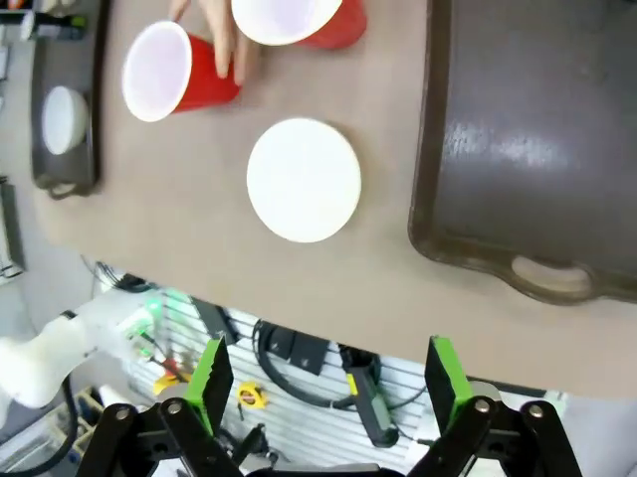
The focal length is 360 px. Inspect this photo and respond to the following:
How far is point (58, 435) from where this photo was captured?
2.49 m

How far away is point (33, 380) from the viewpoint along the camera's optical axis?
0.48 m

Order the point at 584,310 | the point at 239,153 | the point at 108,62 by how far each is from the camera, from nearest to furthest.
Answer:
the point at 584,310 → the point at 239,153 → the point at 108,62

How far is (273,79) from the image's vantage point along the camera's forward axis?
0.35 m

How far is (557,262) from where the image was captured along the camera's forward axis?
0.932 feet

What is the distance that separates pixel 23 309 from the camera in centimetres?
308.2

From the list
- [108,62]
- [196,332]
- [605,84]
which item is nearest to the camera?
[605,84]

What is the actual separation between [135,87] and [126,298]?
1.868 feet

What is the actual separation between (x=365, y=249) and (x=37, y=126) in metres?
0.72

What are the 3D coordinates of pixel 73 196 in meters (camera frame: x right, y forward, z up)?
(-0.459, 0.560, 0.093)

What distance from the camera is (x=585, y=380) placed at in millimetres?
301

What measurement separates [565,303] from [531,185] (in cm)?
10.9

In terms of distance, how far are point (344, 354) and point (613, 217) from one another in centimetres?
41.8

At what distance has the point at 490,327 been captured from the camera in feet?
1.10

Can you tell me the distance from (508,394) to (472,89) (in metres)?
0.45

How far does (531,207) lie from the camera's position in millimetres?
282

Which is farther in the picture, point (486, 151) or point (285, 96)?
point (285, 96)

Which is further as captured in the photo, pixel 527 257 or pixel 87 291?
pixel 87 291

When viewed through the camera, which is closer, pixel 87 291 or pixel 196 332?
pixel 196 332

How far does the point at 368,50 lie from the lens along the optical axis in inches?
11.94

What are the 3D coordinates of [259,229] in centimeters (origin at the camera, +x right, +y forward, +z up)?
(-6.9, 40.9, 2.0)

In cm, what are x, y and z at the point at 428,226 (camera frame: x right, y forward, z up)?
(10.0, 32.1, 1.8)

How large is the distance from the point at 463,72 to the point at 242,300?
36.3cm
